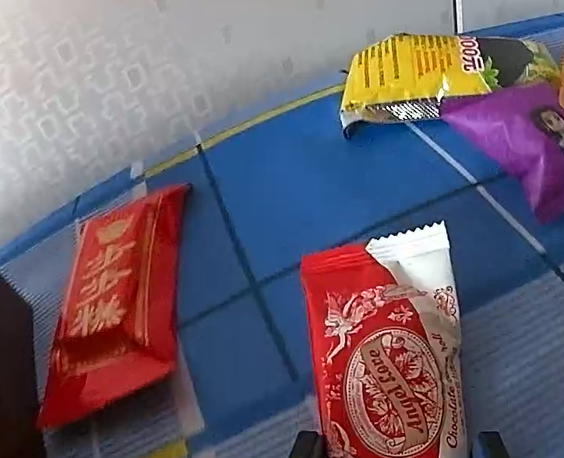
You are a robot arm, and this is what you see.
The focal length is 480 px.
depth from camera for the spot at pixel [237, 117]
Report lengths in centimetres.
27.2 centimetres
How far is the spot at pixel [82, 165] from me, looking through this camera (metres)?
0.303 metres
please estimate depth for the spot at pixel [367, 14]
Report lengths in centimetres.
30.7 centimetres
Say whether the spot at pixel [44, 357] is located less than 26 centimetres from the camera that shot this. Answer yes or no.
yes
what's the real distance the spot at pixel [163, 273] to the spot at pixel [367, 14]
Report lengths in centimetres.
22.7 centimetres
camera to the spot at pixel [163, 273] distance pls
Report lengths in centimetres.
19.2 centimetres
